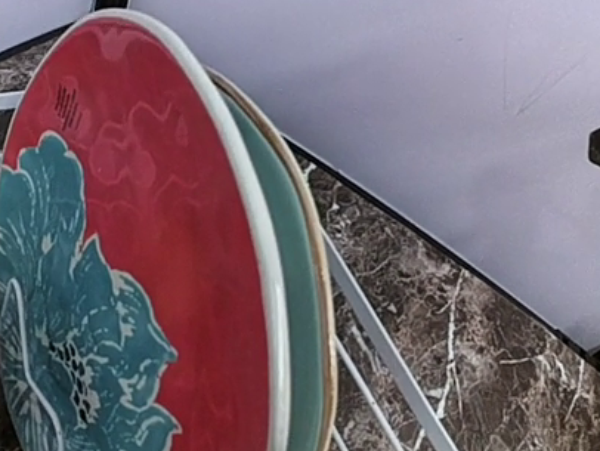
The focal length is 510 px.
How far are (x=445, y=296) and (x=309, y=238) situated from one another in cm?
34.5

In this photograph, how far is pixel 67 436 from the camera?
0.635 feet

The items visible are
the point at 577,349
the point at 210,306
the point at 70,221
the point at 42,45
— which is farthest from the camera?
the point at 577,349

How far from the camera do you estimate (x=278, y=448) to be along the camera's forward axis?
0.096 metres

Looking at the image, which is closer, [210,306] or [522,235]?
[210,306]

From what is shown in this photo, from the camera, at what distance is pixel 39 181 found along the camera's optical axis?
20.3 centimetres

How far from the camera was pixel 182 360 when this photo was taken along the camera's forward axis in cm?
14.2

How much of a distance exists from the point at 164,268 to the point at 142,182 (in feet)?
0.091

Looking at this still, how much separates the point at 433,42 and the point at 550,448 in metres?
0.373

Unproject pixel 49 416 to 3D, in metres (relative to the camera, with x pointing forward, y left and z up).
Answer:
(0.203, 0.114, -0.090)

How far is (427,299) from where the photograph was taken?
42.3 cm

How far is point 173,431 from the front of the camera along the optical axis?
0.480ft

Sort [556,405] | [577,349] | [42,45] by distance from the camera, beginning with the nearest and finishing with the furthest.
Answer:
[556,405] < [42,45] < [577,349]

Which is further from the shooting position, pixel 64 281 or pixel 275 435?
pixel 64 281

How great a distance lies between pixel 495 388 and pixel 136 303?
13.09 inches

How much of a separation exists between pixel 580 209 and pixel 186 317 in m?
0.459

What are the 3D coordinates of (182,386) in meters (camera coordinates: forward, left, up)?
(0.143, 0.034, -0.048)

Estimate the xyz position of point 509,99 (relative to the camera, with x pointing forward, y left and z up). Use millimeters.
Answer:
(443, -199, 116)

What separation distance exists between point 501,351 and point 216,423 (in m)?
0.360

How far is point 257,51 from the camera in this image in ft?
1.722

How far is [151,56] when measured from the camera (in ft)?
0.431

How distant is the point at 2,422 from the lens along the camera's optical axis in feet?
0.741

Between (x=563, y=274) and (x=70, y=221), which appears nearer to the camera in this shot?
(x=70, y=221)
